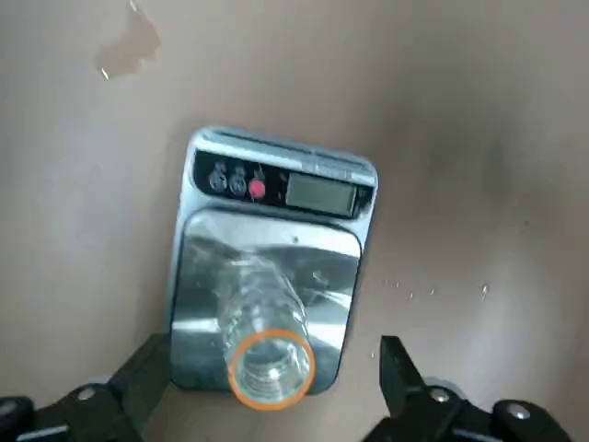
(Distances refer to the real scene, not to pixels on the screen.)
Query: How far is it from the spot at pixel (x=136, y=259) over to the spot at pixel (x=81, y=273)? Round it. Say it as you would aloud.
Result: four centimetres
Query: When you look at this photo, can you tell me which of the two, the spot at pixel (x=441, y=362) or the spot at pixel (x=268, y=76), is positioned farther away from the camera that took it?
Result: the spot at pixel (x=441, y=362)
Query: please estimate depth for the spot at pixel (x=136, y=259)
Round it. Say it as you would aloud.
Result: twenty-eight centimetres
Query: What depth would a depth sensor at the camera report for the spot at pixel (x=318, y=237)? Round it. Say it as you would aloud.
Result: twenty-eight centimetres
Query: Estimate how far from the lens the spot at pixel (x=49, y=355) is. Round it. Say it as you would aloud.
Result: twenty-seven centimetres
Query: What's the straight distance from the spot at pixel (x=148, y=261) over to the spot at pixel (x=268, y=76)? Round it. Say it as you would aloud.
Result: seventeen centimetres
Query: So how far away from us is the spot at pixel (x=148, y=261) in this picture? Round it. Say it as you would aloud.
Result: twenty-eight centimetres
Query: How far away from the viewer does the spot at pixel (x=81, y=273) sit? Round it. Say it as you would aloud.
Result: twenty-seven centimetres
